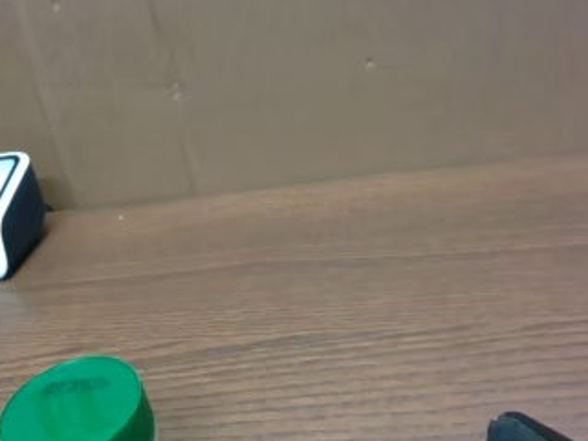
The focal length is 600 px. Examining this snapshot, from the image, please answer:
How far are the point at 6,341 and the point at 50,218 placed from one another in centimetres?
23.4

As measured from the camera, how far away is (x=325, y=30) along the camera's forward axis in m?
0.57

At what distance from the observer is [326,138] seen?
2.023ft

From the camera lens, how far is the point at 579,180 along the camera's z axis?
561 millimetres

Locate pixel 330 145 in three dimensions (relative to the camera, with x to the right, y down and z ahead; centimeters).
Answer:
(3.5, -7.7, 61.9)

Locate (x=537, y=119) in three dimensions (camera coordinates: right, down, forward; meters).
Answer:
(0.225, -0.095, 0.597)

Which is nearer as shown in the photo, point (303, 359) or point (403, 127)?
point (303, 359)

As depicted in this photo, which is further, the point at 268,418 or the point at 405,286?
the point at 405,286

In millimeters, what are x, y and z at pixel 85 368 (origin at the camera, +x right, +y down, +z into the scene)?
(-99, 71, 271)

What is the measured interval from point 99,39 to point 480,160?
39.8cm

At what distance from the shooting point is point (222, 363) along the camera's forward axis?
392mm

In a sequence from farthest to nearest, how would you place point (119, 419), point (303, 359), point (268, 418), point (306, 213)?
point (306, 213) → point (303, 359) → point (268, 418) → point (119, 419)

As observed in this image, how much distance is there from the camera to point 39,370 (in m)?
0.41

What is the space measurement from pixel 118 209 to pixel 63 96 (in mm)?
137

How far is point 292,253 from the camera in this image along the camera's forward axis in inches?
20.11

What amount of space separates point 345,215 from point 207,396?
246 mm

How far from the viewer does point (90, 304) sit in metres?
0.48

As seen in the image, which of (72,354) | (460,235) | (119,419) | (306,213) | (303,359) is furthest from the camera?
(306,213)

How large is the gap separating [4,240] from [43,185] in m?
0.15

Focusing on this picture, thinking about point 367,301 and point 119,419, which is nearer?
point 119,419

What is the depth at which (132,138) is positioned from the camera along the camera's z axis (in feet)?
2.06

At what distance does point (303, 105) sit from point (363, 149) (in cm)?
7.6

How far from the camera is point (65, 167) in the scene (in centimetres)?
65.0
